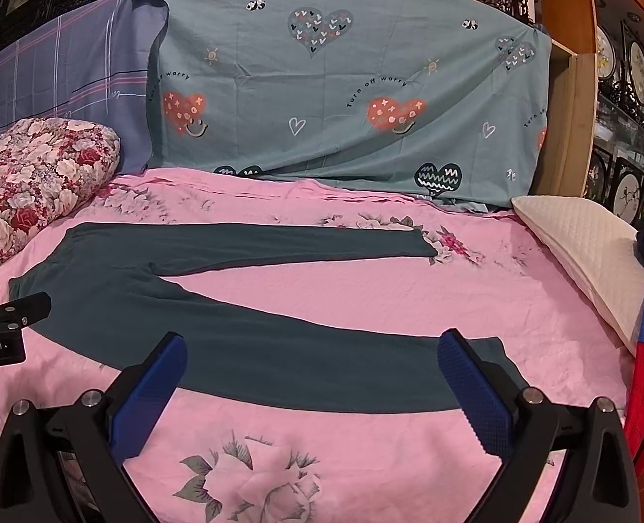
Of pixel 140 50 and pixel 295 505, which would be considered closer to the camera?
pixel 295 505

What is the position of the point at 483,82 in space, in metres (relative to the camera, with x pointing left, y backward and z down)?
(-0.486, -0.690, -0.525)

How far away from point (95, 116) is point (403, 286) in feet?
3.444

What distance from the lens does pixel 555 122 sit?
2.443 ft

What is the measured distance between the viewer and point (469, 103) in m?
0.719

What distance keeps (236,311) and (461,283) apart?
15.11 inches

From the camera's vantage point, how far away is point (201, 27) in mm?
609

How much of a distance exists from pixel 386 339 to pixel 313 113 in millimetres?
643

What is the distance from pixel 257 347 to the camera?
1.031 ft

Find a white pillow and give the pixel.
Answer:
(583, 261)

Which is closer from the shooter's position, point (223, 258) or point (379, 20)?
point (223, 258)

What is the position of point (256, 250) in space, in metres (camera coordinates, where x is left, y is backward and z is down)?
(0.111, -0.508, -0.018)

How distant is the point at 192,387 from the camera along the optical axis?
25.2 centimetres

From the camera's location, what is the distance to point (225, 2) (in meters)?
0.577

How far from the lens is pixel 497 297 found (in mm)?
479

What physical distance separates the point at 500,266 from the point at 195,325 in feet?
2.055

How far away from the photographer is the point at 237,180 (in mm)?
775

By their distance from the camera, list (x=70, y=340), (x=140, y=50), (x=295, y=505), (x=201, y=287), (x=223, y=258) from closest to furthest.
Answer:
(x=295, y=505) < (x=70, y=340) < (x=201, y=287) < (x=223, y=258) < (x=140, y=50)
